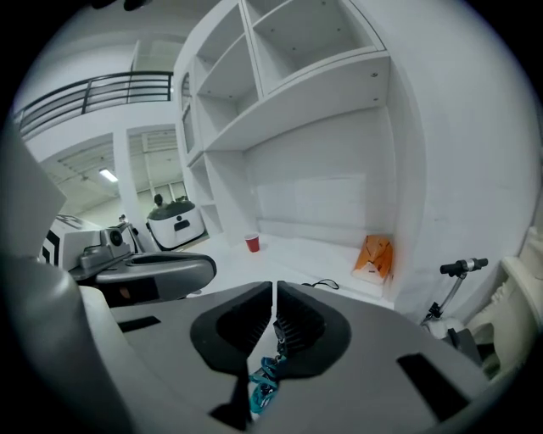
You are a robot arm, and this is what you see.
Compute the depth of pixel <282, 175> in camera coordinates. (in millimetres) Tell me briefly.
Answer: The z-distance from the camera to pixel <282, 175> is 627 millimetres.
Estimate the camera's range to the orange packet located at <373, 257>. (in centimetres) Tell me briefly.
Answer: From the viewpoint of this photo, the orange packet located at <373, 257> is 30.5 centimetres away.
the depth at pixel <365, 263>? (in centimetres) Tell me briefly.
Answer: The camera is separated from pixel <365, 263> by 30.3 centimetres.
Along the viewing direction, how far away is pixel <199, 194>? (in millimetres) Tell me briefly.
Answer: Along the camera's viewing axis, pixel <199, 194> is 823 millimetres out.
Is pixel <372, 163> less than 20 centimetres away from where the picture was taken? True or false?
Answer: false
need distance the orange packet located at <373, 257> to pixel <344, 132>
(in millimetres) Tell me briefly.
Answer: The distance separating the orange packet located at <373, 257> and pixel <344, 132> is roughly 434 millimetres.
